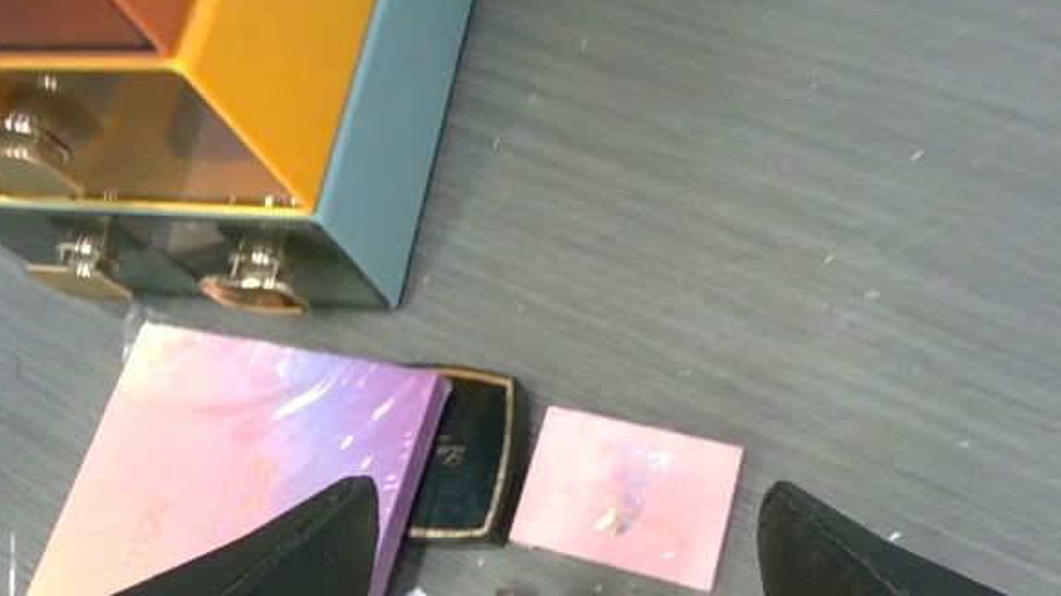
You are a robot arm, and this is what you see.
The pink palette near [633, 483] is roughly 5.0 centimetres across.
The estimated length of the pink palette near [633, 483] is 7.2 centimetres.
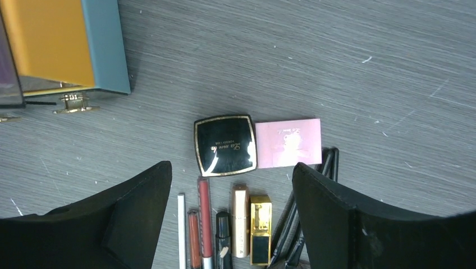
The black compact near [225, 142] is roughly 6.4 centimetres across.
